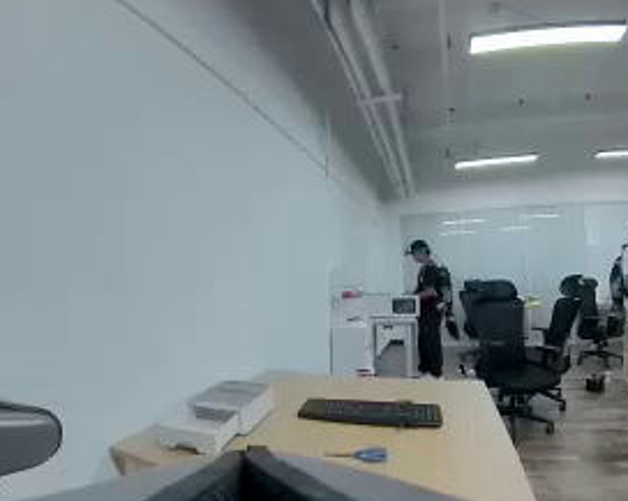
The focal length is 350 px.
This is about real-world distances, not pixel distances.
Between the spot at pixel 486,499 and the spot at pixel 425,398, the distance is 64.2 cm.
A straight line from the spot at pixel 268,234 to the spot at pixel 118,197 would be 96.6 cm long.
Between the spot at pixel 137,238 and the spot at pixel 268,234, the nearer to the camera turns out to be the spot at pixel 137,238.
From the look of it, the spot at pixel 425,398 is 119.1 cm from the camera.
distance from the spot at pixel 252,342 to the spot at pixel 137,238 is roughly 80.1 cm
The spot at pixel 486,499 sits 55.6 cm from the camera.
Of the two, the spot at pixel 529,79 and the spot at pixel 118,197, the one nearest the camera is the spot at pixel 118,197.
The distance between the lens and the spot at pixel 252,342 is 154.5 cm.
